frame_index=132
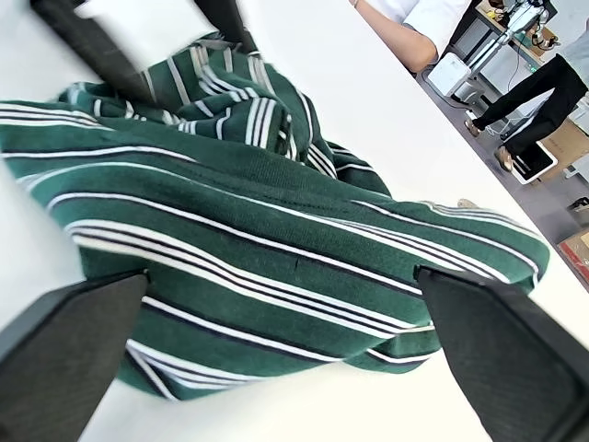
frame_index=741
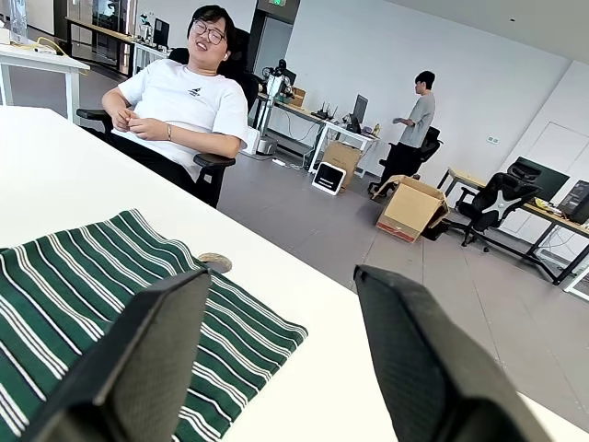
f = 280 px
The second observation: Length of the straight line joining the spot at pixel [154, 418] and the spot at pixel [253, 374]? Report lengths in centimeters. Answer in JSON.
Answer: {"estimate_cm": 22.4}
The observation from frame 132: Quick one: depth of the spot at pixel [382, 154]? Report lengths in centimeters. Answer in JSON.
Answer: {"estimate_cm": 27.7}
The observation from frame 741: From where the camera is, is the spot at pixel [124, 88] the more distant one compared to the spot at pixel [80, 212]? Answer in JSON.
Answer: {"estimate": true}
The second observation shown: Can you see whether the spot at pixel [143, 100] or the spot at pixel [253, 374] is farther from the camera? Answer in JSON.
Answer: {"estimate": "spot at pixel [143, 100]"}
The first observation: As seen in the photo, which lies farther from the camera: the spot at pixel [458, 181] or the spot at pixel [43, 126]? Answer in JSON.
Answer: {"estimate": "spot at pixel [458, 181]"}
